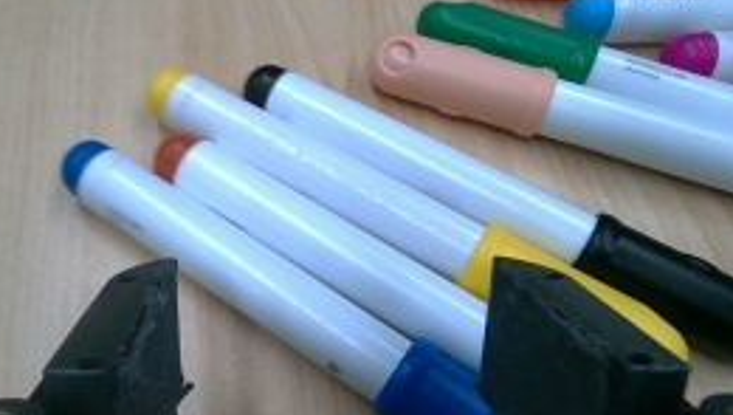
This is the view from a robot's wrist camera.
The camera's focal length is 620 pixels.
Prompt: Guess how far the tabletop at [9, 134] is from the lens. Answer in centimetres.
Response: Around 15.1 centimetres.

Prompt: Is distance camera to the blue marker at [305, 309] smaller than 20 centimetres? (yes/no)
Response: Yes.

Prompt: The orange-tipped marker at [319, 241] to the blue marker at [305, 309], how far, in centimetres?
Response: Around 1.6 centimetres.

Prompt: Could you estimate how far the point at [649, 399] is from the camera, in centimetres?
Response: Around 7.0 centimetres.

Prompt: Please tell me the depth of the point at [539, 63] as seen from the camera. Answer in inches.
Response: Around 6.8 inches.

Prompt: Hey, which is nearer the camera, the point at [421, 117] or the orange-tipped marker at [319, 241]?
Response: The orange-tipped marker at [319, 241].

